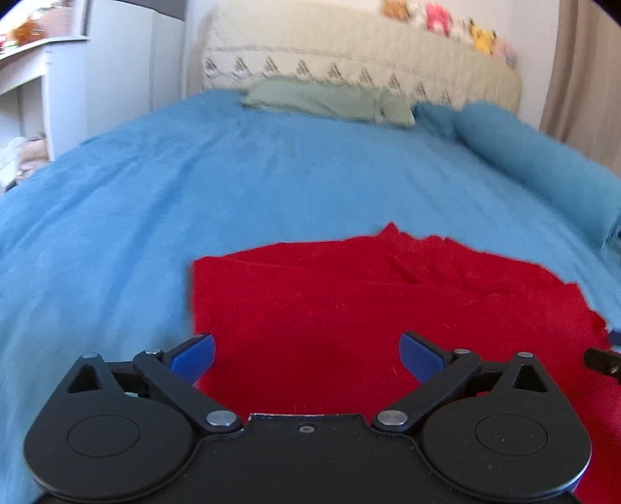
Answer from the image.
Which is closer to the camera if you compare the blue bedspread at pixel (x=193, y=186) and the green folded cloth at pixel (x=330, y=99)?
the blue bedspread
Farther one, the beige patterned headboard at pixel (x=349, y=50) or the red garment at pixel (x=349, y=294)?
the beige patterned headboard
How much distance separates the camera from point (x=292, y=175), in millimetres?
405 millimetres
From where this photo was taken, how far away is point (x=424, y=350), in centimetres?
11.2 centimetres
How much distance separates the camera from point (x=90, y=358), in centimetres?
7.7 centimetres
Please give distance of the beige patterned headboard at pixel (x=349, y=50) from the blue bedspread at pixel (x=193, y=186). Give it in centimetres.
129.5 centimetres
